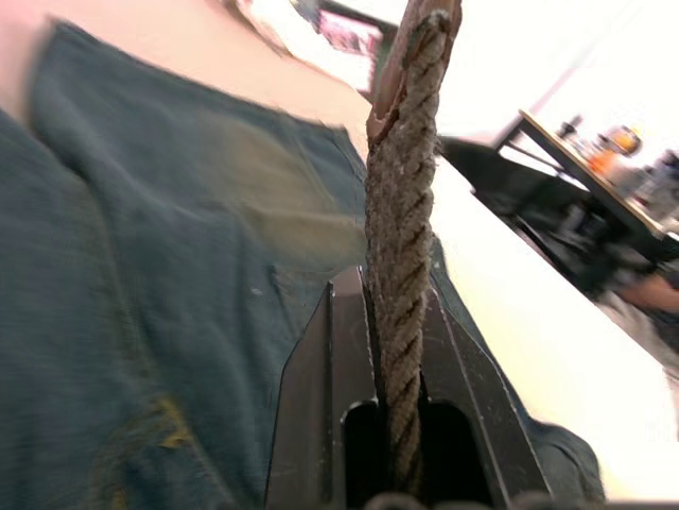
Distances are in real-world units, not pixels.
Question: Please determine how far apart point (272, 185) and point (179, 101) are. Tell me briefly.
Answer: The estimated distance from point (179, 101) to point (272, 185) is 11 cm.

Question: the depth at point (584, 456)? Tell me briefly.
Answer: Point (584, 456) sits 27 cm from the camera.

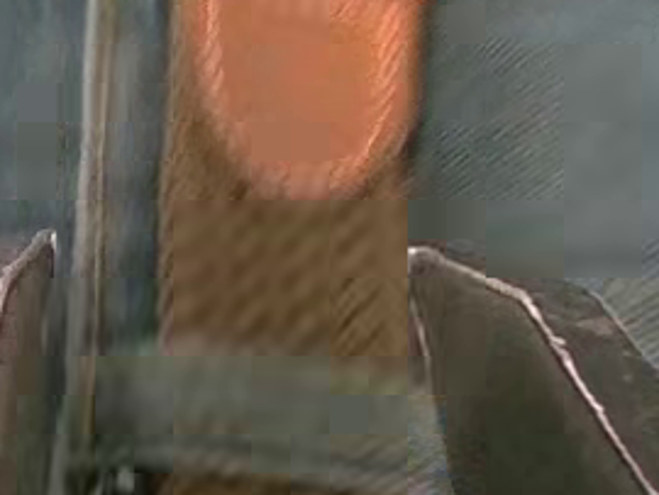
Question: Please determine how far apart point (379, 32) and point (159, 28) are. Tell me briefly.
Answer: The estimated distance from point (159, 28) to point (379, 32) is 3 cm.

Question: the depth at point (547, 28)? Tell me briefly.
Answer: Point (547, 28) sits 15 cm from the camera.

